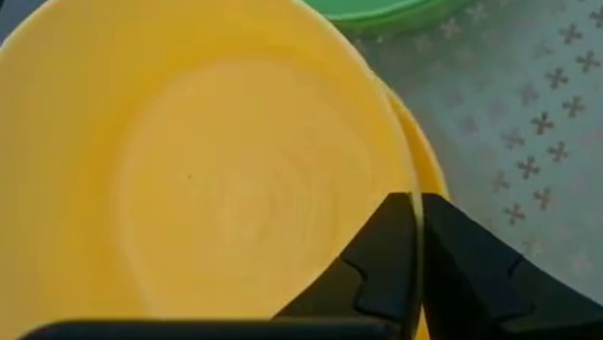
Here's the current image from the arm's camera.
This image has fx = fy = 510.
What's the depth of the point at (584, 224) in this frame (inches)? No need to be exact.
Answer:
11 in.
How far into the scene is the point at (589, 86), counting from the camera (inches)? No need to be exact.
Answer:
11 in.
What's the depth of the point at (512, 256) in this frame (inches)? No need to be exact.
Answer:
3 in.
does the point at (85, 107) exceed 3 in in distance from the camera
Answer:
Yep.
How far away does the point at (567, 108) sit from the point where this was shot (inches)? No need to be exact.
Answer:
11 in.
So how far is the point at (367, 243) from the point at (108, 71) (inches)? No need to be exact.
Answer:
4 in.
